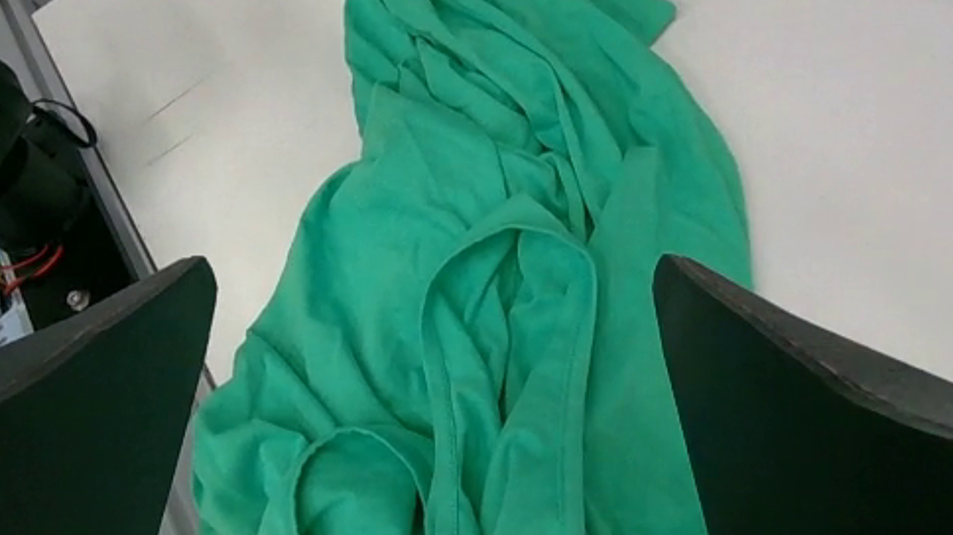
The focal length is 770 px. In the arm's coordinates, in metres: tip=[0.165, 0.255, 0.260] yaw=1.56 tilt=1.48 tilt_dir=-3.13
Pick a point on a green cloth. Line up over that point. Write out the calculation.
Green cloth: at (445, 404)
Spot straight below the gripper: (566, 500)
Error right in the picture ≈ -0.051 m
Error up in the picture ≈ 0.045 m
Picture right, in the arm's axes = (cos(yaw), sin(yaw)) = (cos(1.56), sin(1.56)) = (0.011, 1.000)
Picture up, in the arm's axes = (-sin(yaw), cos(yaw)) = (-1.000, 0.011)
Move = error right × picture right + error up × picture up = -0.051 × (0.011, 1.000) + 0.045 × (-1.000, 0.011) = (-0.046, -0.051) m
New position = tip + move = (0.165, 0.255) + (-0.046, -0.051) = (0.119, 0.204) m
Length of the move = √((-0.046)² + (-0.051)²) = 0.069 m
Lined up already (within 0.02 m)? 0.069 ≥ 0.02, so no
